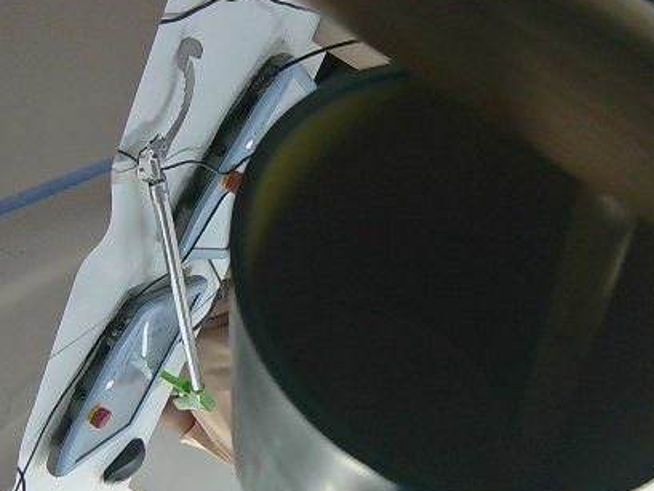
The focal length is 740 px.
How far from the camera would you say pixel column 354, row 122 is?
14.1 centimetres
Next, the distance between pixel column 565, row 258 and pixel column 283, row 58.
88.1 centimetres
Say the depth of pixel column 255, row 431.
12.7 centimetres
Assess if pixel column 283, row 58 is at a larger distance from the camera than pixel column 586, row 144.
Yep
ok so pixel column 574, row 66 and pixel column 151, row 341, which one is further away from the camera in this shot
Pixel column 151, row 341
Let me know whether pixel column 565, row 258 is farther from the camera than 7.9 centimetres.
Yep
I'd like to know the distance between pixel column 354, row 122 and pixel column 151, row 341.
97.5 centimetres
